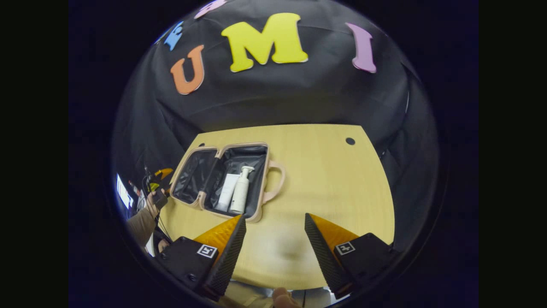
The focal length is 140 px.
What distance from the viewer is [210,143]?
0.698 meters

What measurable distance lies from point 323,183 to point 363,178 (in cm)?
17.2

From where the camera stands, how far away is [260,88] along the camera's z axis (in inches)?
21.30

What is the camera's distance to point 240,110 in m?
0.653

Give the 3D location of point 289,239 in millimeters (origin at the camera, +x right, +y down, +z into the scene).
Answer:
(46, 292, 338)

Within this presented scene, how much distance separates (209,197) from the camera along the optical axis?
454mm

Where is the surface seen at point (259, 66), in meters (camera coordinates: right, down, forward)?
(-0.066, -0.432, 0.448)

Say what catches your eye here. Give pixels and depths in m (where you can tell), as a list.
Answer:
- suitcase [200, 169]
- table [324, 179]: 0.459 m
- pump bottle [241, 196]: 0.442 m

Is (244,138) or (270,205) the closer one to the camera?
(270,205)

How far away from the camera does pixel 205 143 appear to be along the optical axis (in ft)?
2.334

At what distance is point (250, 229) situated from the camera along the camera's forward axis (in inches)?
14.79

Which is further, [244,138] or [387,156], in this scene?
[387,156]

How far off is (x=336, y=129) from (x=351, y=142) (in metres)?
0.117

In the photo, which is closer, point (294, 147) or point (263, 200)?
point (263, 200)

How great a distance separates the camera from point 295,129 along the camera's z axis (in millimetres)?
666

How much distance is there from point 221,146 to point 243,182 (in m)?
0.303

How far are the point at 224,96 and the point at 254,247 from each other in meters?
0.741

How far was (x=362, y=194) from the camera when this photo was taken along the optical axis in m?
0.390
